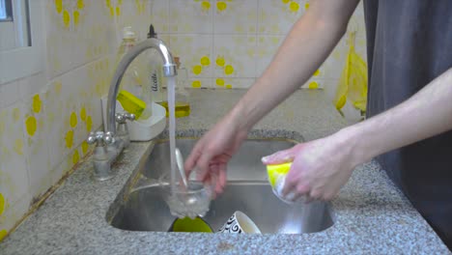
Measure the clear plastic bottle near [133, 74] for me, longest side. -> 0.22 m
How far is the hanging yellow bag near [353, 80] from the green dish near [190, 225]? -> 0.71 m
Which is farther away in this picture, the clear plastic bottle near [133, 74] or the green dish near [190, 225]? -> the clear plastic bottle
